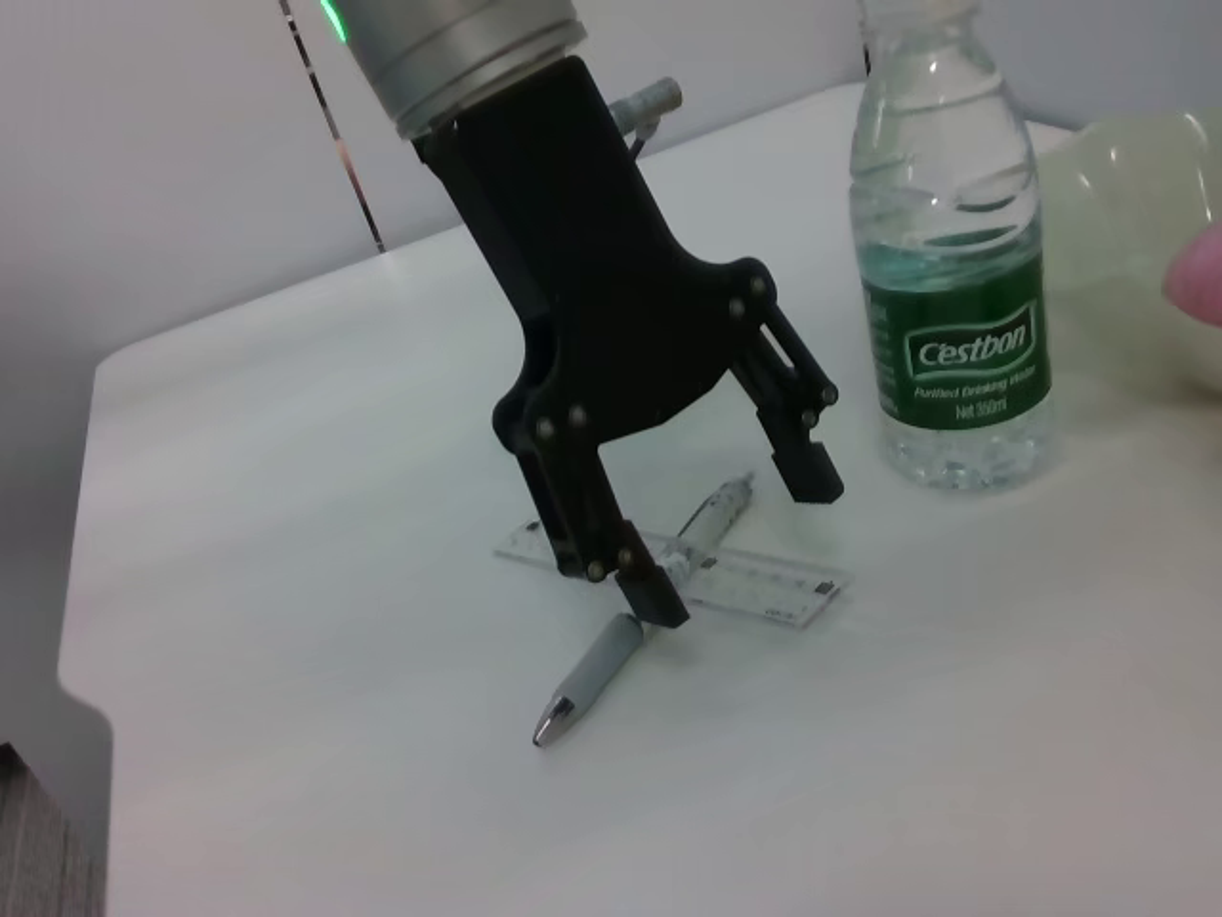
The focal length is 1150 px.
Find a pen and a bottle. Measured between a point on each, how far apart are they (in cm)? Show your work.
Pen: at (631, 640), depth ≈ 37.8 cm
Bottle: at (955, 308), depth ≈ 36.7 cm
Offset across the image ≈ 14.8 cm
Depth offset = 37.8 - 36.7 = 1.1 cm
Total distance = √(offset across the image² + depth offset²) = √(14.8² + 1.1²) = 14.8 cm
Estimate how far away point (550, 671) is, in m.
0.39
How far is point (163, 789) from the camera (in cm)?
38.4
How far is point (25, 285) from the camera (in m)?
0.76
